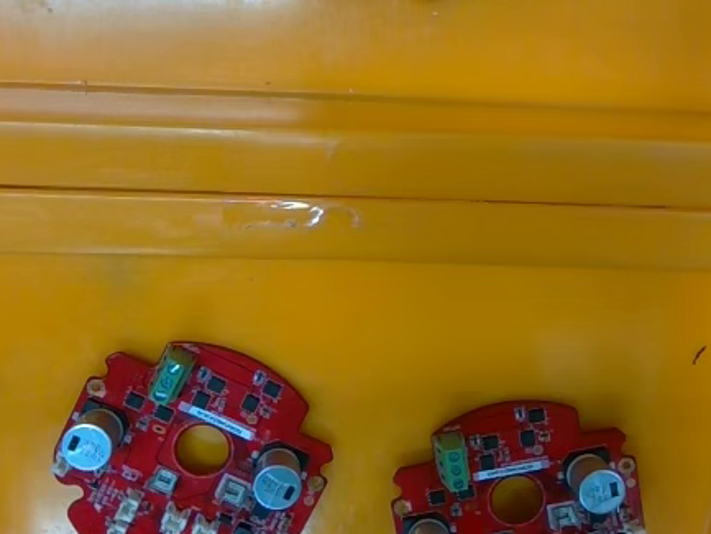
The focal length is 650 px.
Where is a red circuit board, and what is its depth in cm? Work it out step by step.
Pixel: (248, 405)
Edges: (74, 407), (306, 523)
Size in the image = √((306 − 74)² + (523 − 407)²) = 259 px
Actual size ≈ 9.2 cm
Distance = focal length × actual size / size in the image = 650 × 9.2 / 259 = 23.1 cm
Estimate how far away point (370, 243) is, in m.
0.150
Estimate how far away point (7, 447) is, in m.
0.233
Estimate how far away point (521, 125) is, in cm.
17.7
